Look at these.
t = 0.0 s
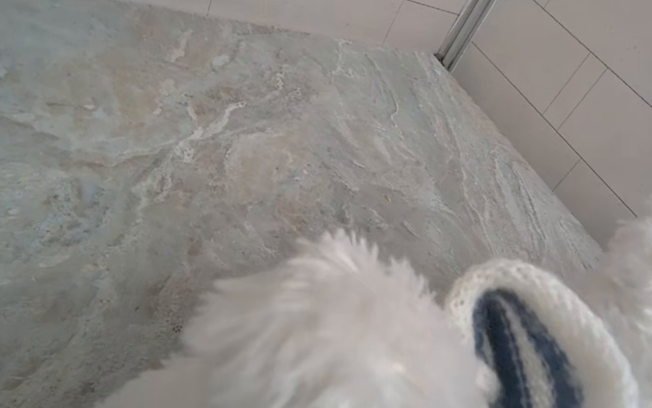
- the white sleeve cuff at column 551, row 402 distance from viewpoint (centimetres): 9
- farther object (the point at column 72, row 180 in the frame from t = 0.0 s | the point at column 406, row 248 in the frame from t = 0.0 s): point at column 406, row 248 in the frame from t = 0.0 s
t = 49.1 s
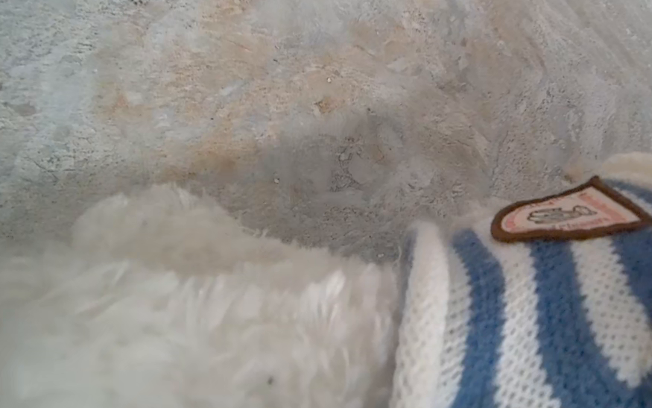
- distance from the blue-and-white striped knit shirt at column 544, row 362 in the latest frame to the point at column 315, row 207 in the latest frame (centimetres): 14
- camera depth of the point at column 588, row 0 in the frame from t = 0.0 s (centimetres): 72
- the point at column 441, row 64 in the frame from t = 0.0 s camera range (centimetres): 87
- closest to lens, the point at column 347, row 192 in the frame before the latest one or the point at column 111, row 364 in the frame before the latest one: point at column 111, row 364 in the frame before the latest one
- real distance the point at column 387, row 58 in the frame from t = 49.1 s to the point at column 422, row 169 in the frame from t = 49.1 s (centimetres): 6
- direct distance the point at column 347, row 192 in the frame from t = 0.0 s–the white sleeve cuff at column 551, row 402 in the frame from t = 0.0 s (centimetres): 43
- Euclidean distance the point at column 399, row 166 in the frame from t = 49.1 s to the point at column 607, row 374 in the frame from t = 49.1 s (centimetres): 16
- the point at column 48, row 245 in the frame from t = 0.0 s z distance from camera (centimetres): 36
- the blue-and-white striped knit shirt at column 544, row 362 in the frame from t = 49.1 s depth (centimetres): 9
